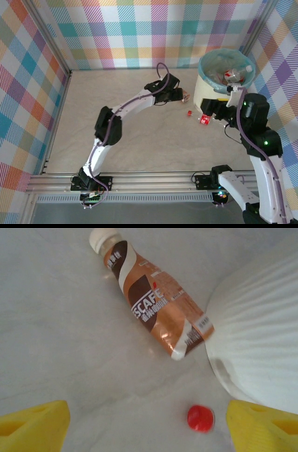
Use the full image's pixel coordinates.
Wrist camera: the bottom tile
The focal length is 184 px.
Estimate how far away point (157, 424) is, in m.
0.219
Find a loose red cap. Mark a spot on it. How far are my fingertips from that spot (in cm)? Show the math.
Where the fingertips would meet: pixel (148, 410), depth ~ 9.3 cm
Loose red cap: pixel (201, 418), depth ~ 20.7 cm
Ahead = object depth - fingertip depth = 20.7 - 9.3 = 11.4 cm
Right of the fingertips ~ 6.2 cm
Down from the fingertips ~ 5.3 cm
Distance = sqrt(ahead**2 + right**2 + down**2) = sqrt(11.4**2 + 6.2**2 + 5.3**2) = 14.0 cm
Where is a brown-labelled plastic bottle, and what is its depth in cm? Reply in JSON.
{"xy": [156, 307], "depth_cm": 17.8}
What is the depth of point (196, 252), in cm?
27.2
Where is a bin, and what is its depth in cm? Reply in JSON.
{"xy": [260, 330], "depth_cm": 17.4}
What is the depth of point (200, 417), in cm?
20.7
